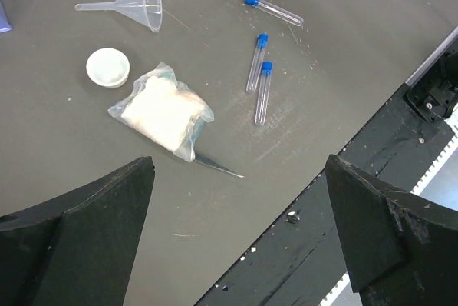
Which direction in the image should the small white round dish at x=107, y=66 move to be in line with the gripper? Say right or left.
Answer: right
In terms of horizontal position, is the funnel to the right of the gripper?
Answer: no
Looking from the funnel in the image, is the small white round dish at x=107, y=66 up or down?
Answer: down
